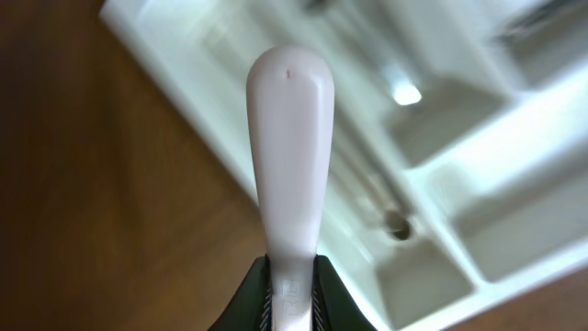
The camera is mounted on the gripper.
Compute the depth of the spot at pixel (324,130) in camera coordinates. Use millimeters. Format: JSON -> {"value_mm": 77}
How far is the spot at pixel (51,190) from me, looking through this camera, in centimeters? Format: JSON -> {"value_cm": 30.5}
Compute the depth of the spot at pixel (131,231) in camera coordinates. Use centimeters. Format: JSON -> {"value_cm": 30.1}
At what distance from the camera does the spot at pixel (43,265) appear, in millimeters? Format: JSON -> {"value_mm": 331}
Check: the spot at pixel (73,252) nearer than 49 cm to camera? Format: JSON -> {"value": true}
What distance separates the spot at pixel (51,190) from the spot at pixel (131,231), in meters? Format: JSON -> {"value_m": 0.094}
